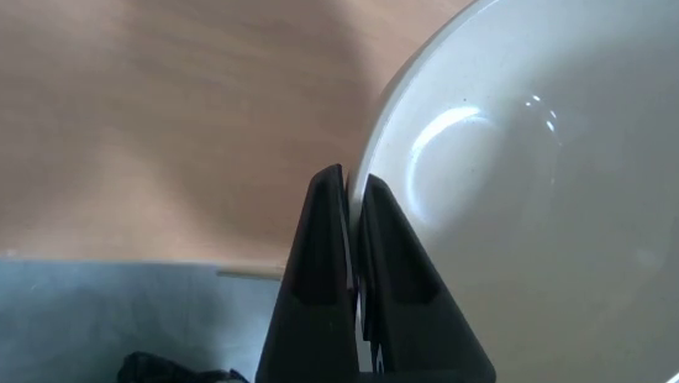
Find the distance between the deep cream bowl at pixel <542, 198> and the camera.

181 millimetres

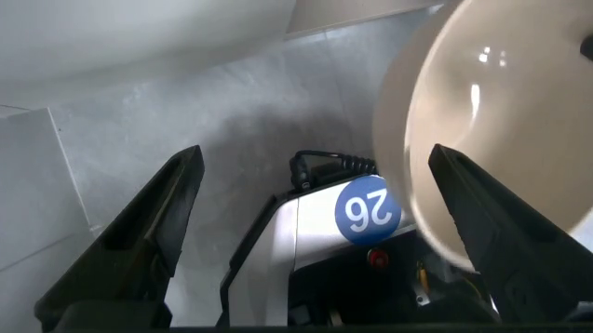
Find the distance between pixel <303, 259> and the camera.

405 millimetres

